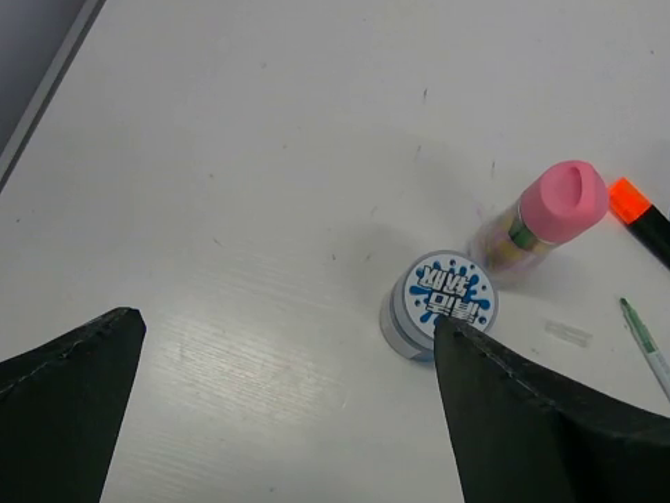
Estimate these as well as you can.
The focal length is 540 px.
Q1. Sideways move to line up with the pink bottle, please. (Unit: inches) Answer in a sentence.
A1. It's 5.9 inches right.

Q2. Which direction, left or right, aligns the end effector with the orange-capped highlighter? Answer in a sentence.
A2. The answer is right.

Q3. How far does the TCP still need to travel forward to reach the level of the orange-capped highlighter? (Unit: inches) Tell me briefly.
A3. Roughly 8.4 inches ahead of the tips.

